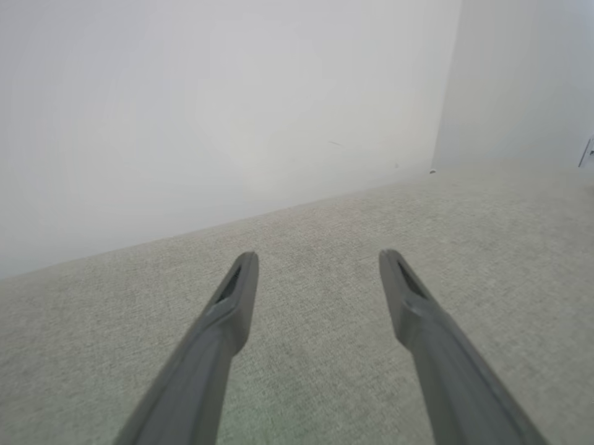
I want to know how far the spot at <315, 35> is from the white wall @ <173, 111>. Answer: 21.9 centimeters
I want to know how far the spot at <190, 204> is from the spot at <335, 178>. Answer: 24.5 centimeters
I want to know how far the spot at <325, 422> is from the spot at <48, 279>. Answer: 24.4 centimeters
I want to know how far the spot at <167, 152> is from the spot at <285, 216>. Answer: 19.3 centimeters
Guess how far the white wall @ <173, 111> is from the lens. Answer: 37.8 centimeters
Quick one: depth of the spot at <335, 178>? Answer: 54.1 centimeters
